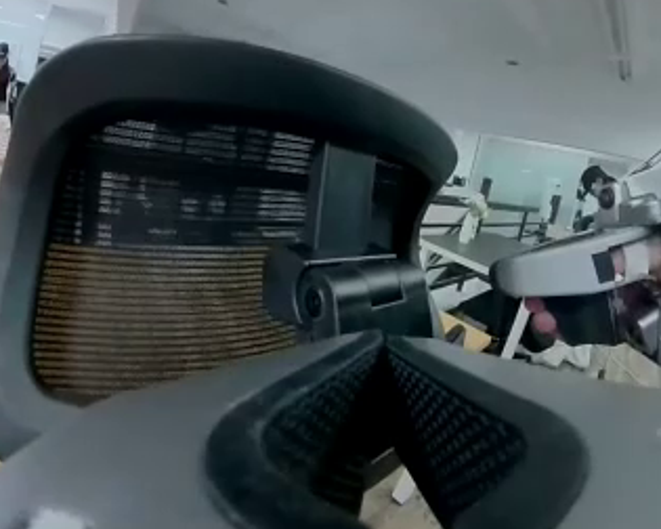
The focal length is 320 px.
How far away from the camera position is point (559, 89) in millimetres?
3986

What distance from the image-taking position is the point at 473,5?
2908mm

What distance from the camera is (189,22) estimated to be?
503.5cm

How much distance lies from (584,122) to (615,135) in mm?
581

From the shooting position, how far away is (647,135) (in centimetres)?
323.1

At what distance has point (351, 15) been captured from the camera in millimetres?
3928

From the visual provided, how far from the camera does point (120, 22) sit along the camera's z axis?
2.941m

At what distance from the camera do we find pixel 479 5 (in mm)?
2853

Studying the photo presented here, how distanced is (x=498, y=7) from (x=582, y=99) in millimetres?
2436

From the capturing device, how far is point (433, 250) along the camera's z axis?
2.006 meters

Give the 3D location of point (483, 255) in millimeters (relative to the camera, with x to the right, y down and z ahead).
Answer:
(988, -30, 1928)

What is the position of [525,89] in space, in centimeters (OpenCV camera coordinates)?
(347.8, -301.6, 437.7)

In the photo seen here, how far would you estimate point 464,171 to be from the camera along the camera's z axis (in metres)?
6.383

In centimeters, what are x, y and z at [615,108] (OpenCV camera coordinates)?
(463.0, -230.7, 345.5)
